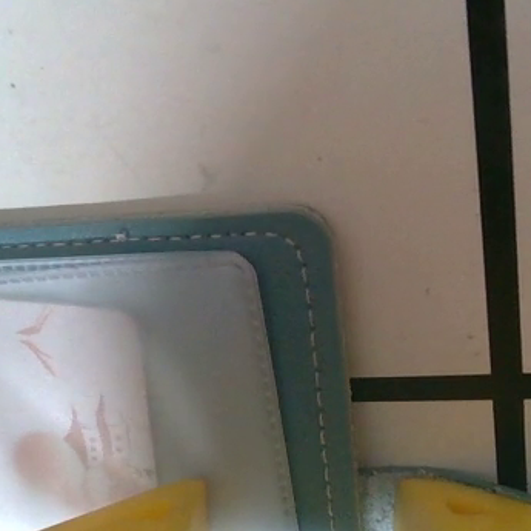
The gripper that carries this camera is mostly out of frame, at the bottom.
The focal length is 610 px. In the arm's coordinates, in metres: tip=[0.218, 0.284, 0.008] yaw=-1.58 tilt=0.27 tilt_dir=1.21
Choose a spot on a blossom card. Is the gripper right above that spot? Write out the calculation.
Blossom card: at (5, 402)
Where the gripper would land: (308, 509)
Offset right in the picture ≈ -0.047 m
Offset up in the picture ≈ 0.016 m
Picture right, in the arm's axes = (cos(yaw), sin(yaw)) = (cos(-1.58), sin(-1.58)) = (-0.009, -1.000)
Picture up, in the arm's axes = (-sin(yaw), cos(yaw)) = (1.000, -0.009)
Move = offset right × picture right + offset up × picture up = -0.047 × (-0.009, -1.000) + 0.016 × (1.000, -0.009) = (0.016, 0.047) m
Target = tip + move = (0.218, 0.284) + (0.016, 0.047) = (0.234, 0.331) m
Length of the move = √(0.016² + 0.047²) = 0.050 m
Lined up (within 0.02 m)? 0.050 ≥ 0.02, so no
